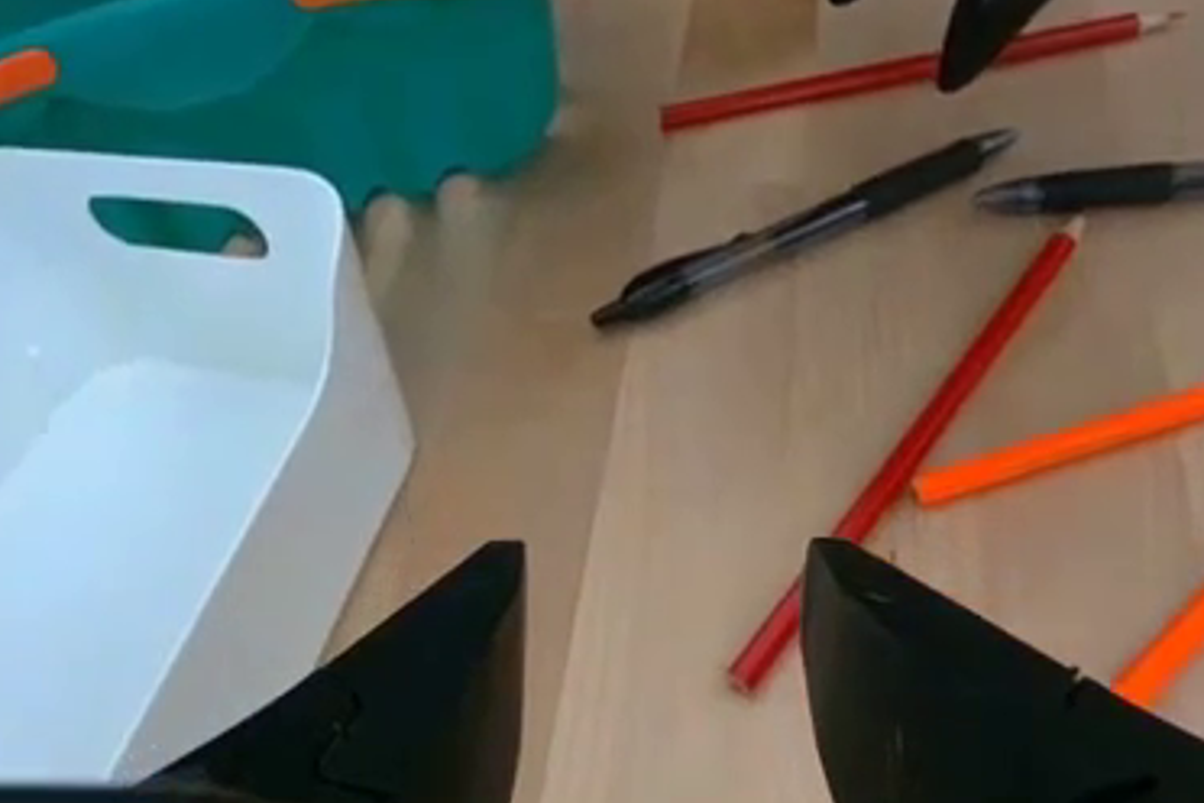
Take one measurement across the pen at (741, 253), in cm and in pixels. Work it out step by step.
True size ≈ 14.5 cm
Endpoints: (591, 320), (1014, 133)
Size in pixels = √((1014 - 591)² + (320 - 133)²) = 462 px
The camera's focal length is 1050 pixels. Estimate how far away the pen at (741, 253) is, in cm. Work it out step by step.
Distance = focal length · true size / size in pixels = 1050 · 14.5 / 462 = 33.0 cm
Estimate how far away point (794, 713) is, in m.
0.231
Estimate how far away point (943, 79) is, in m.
0.318
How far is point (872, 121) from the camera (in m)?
0.344
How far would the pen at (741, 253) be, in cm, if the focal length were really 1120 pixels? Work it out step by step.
Distance = focal length · true size / size in pixels = 1120 · 14.5 / 462 = 35.2 cm
